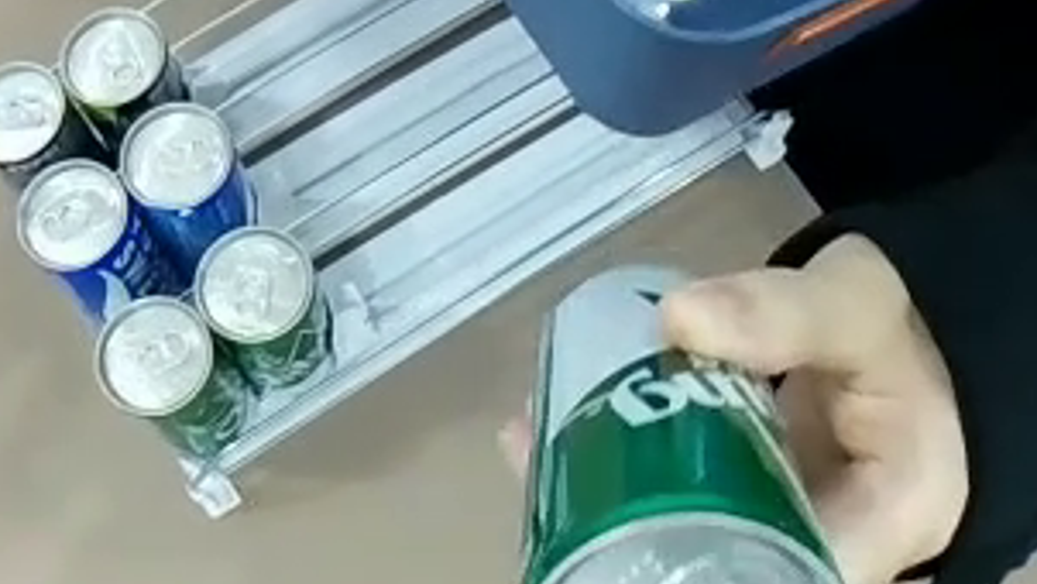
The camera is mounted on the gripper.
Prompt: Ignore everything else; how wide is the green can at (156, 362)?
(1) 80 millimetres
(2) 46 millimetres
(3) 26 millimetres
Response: 2

